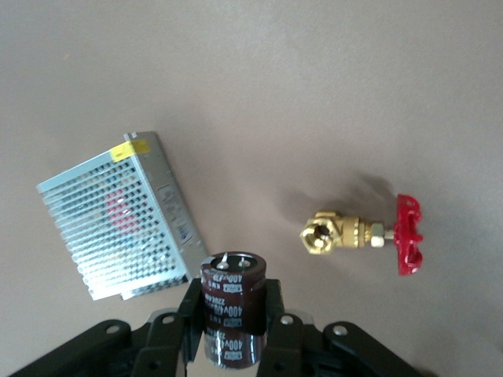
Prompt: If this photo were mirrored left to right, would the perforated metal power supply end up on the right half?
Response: Yes.

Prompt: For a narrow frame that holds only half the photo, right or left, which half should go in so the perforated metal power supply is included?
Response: Left.

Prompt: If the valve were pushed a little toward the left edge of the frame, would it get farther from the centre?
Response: No.

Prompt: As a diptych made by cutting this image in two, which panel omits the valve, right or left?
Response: Left.

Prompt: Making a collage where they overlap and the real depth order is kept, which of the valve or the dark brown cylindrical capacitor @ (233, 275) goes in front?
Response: The dark brown cylindrical capacitor.

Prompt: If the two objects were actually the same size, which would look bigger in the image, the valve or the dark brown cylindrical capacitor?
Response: The dark brown cylindrical capacitor.

